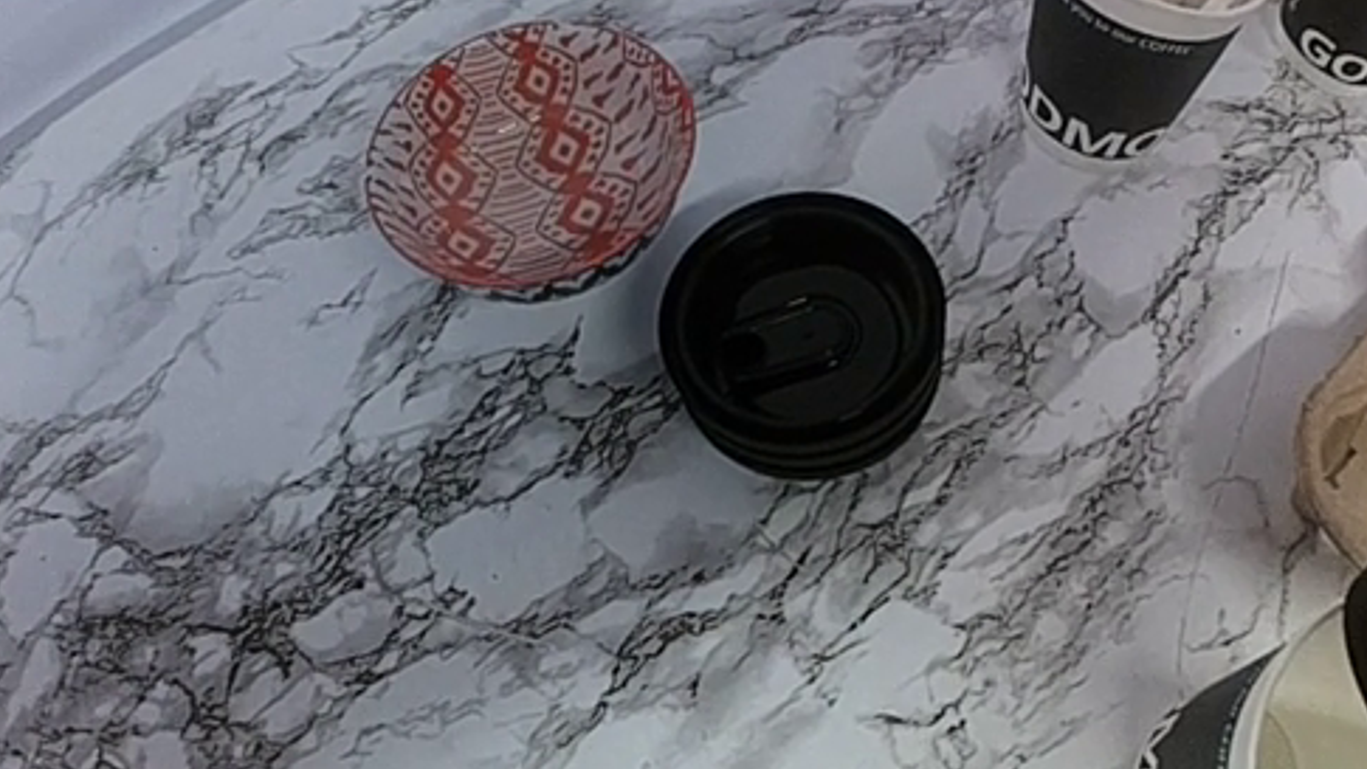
Estimate the black lid at (801, 316)'s real width, not how big it looks in the image. In cm, please.
8.8
Need the closer of the black lid at (801, 316) and the red patterned bowl at (525, 167) to the camera.
black lid
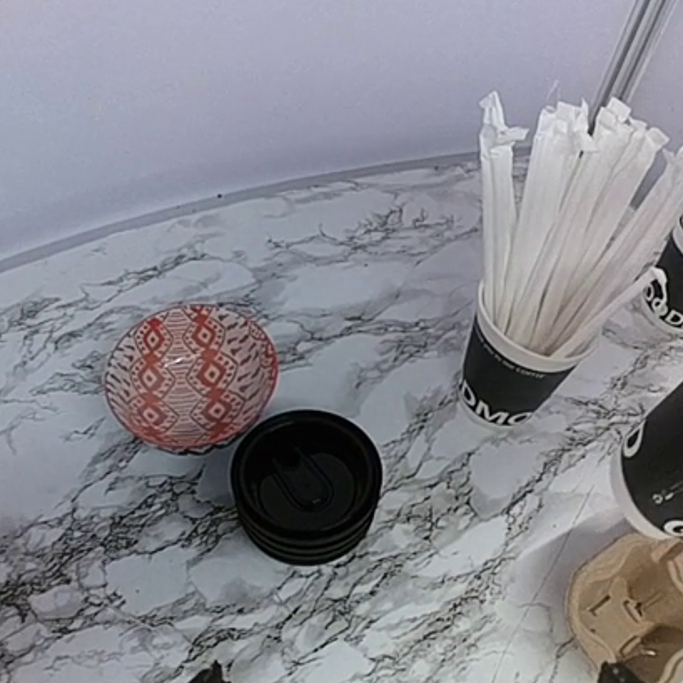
Estimate the lid at (306, 470)'s real width, not how big it looks in the image. In cm, please.
8.6
Need the closer of the red patterned bowl at (191, 374) and the lid at (306, 470) to the camera.
lid
